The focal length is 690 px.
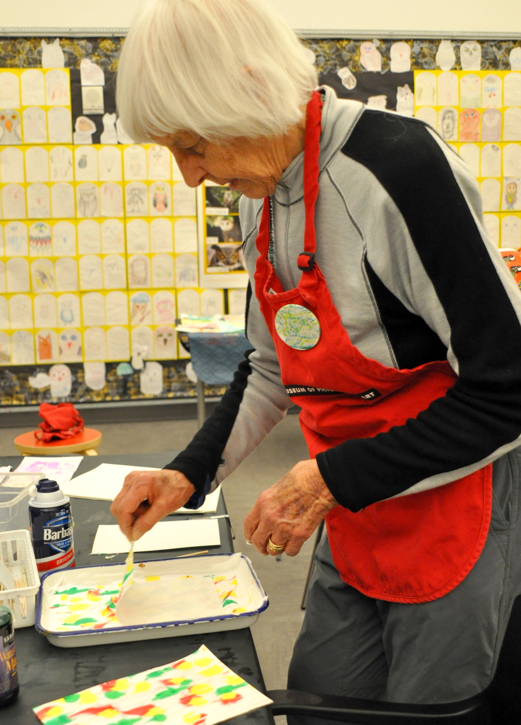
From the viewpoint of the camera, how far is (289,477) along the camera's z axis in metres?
0.91

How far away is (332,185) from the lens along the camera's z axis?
91 centimetres

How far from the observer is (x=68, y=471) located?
1.66m

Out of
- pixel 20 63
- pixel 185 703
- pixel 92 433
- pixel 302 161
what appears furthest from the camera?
pixel 20 63

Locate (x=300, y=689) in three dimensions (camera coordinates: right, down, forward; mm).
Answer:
(64, 519, 1095)

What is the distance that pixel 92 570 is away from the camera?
42.2 inches

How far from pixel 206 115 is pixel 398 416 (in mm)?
462

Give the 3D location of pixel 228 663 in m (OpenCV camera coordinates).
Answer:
(-0.04, 0.38, 0.87)

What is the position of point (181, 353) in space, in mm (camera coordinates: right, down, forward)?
(-555, -64, 4847)

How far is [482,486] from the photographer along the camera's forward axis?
897 millimetres

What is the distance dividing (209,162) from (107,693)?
0.68 meters

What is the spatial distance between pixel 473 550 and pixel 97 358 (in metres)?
4.16

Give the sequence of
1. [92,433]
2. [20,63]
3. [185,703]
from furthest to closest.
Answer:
[20,63] → [92,433] → [185,703]

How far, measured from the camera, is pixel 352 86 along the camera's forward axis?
4656mm

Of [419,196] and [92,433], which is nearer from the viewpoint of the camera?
[419,196]

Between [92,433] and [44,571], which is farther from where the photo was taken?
[92,433]

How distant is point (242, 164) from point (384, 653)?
77 cm

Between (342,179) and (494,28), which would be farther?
(494,28)

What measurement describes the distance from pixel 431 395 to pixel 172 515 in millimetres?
695

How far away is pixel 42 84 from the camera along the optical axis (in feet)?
14.5

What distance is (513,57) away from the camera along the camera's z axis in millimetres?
4715

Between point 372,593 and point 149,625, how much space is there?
1.04 ft

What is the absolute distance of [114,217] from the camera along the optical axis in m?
4.64
